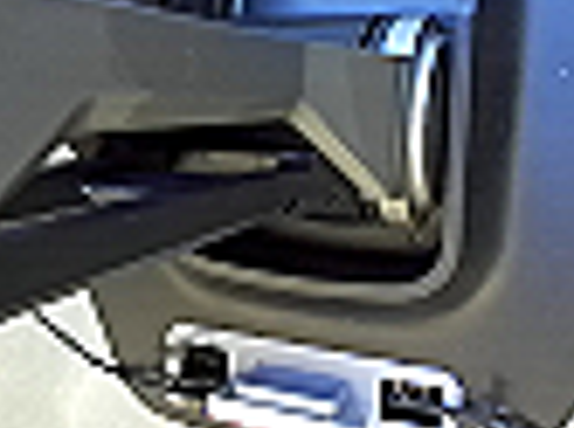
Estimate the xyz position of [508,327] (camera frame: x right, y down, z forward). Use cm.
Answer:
(10.9, 5.7, 30.2)

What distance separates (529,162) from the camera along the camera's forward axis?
285 millimetres

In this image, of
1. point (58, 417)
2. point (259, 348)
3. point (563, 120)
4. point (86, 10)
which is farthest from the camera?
point (58, 417)

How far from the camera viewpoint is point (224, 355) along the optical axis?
427 millimetres

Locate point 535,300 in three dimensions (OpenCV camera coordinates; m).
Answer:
(0.121, 0.042, 0.296)

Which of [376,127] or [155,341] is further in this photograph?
[155,341]

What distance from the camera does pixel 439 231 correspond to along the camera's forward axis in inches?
11.34

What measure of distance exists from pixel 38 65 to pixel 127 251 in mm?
98

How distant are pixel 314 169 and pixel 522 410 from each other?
196 millimetres

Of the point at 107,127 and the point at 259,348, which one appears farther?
the point at 259,348

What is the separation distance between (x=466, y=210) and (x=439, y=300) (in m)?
0.048

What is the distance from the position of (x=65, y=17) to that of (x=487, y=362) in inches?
11.11

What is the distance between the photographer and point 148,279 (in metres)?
0.486

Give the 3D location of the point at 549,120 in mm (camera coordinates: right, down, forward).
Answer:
(123, -44, 280)

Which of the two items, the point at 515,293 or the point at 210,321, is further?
the point at 210,321

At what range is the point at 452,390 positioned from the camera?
0.360m

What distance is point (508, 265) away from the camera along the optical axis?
11.55 inches

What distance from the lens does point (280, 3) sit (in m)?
0.473

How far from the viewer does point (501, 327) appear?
30.3cm

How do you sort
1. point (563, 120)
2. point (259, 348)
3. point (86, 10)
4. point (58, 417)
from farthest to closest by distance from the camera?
point (58, 417) > point (259, 348) > point (563, 120) > point (86, 10)

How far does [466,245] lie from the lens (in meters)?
0.298

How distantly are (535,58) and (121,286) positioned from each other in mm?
362

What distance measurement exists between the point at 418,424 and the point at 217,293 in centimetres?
14.9
